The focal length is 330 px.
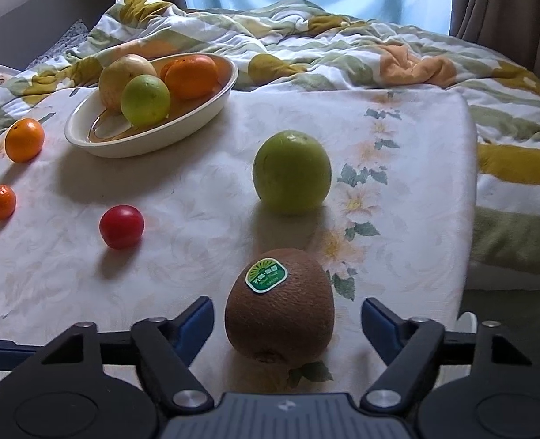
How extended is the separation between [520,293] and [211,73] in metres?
0.479

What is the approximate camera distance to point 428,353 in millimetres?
71

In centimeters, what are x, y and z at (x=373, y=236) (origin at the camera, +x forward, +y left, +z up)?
(20.2, -6.5, -1.1)

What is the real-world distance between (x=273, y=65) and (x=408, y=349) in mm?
744

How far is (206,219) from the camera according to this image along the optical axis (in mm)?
230

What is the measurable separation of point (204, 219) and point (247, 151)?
0.078 metres

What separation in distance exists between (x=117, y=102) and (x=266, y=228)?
240mm

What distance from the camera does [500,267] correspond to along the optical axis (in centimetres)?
33.5

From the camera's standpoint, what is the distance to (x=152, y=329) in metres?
0.088

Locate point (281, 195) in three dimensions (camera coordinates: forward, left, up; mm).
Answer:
(204, -7, 15)

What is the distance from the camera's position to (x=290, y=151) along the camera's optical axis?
0.196 meters

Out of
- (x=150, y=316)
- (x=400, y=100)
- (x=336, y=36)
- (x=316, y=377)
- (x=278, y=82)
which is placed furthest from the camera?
(x=336, y=36)

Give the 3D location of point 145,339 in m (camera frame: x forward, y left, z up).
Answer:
(0.081, 0.034, -0.032)

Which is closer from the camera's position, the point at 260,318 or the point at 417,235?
the point at 260,318

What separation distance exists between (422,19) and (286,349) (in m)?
1.521

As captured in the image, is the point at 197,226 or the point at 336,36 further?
the point at 336,36

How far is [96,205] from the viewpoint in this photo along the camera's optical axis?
0.256 m

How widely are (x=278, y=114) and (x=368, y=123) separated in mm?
86

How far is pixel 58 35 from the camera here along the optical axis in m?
1.156

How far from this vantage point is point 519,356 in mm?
61

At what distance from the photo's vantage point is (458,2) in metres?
0.909

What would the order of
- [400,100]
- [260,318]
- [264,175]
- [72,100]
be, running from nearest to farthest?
[260,318], [264,175], [400,100], [72,100]

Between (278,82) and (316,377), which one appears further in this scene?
(278,82)
